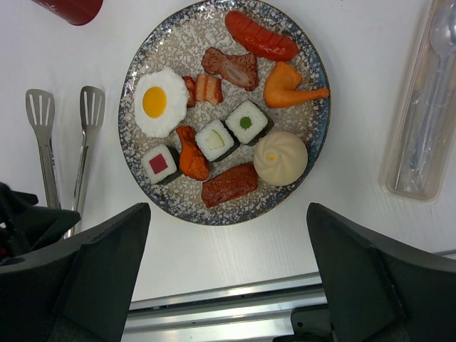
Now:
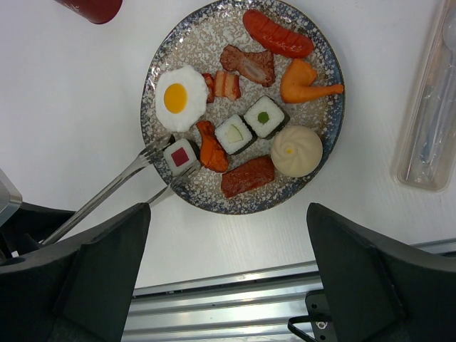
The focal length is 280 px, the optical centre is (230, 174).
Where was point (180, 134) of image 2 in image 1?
[160, 140]
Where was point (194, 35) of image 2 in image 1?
[176, 37]
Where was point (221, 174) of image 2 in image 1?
[201, 182]
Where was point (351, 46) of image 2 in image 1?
[337, 50]
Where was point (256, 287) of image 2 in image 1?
[240, 303]
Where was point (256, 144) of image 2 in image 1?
[239, 150]
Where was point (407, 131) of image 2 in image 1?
[395, 138]
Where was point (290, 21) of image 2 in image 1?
[274, 23]
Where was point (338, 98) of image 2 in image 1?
[324, 103]
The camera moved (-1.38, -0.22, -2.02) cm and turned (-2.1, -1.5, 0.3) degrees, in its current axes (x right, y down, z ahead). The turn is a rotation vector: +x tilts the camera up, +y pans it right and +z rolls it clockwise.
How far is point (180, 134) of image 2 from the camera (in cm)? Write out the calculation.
Match in image 1: (160, 140)
Lens distortion: small
Corrected for the turn = (160, 140) rotated by (2.1, 1.5, -0.3) degrees = (167, 130)
Parallax in x = 167 - 180 = -13 px
Pixels from centre = 167 - 230 = -63 px
Depth = (focal length * move right - pixels from centre * move ahead) / parallax = (280 * (-1.38) - (-63) * (-2.02)) / (-13) = (-386.4 - 127.26) / (-13) = -513.66 / (-13) = 39.5 cm
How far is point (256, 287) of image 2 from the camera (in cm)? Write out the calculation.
Match in image 1: (240, 303)
Lens distortion: small
Corrected for the turn = (240, 303) rotated by (2.1, 1.5, -0.3) degrees = (248, 291)
Parallax in x = 248 - 256 = -8 px, too small to triangulate
Depth by eye: about 38.2 cm
